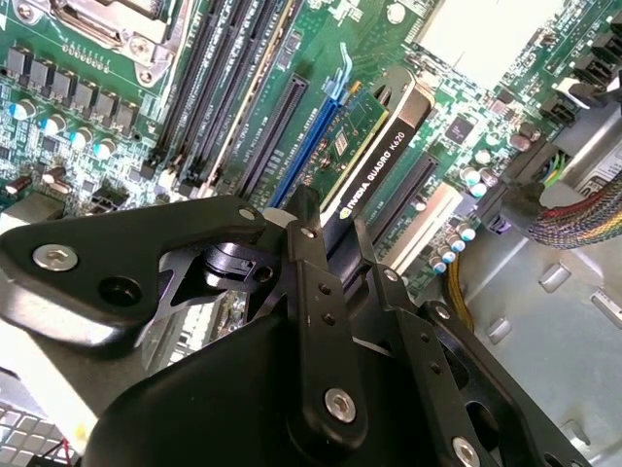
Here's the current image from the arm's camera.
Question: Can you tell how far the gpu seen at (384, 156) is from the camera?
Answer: The depth is 5.2 in.

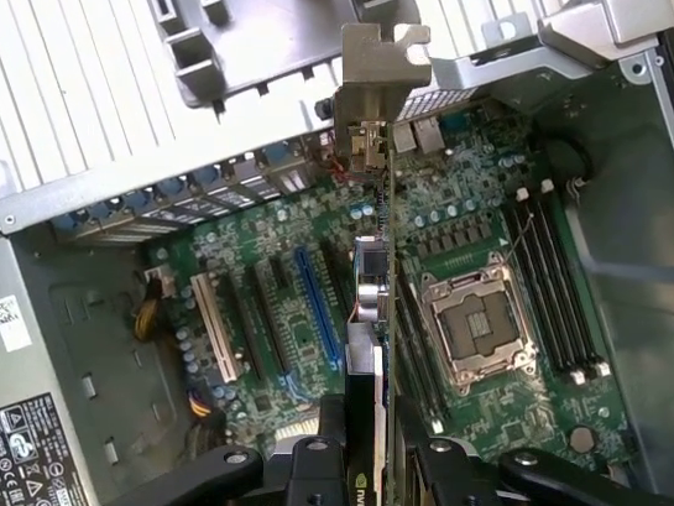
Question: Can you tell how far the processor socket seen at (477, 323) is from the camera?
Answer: The depth is 15.0 in.

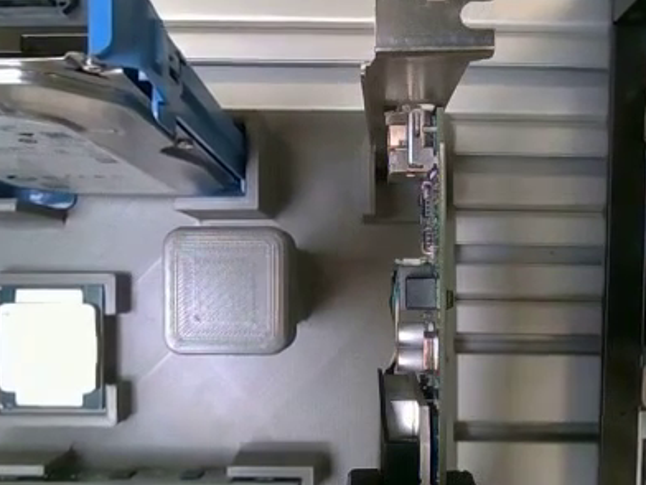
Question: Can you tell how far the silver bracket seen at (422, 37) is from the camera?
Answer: The depth is 5.3 in.

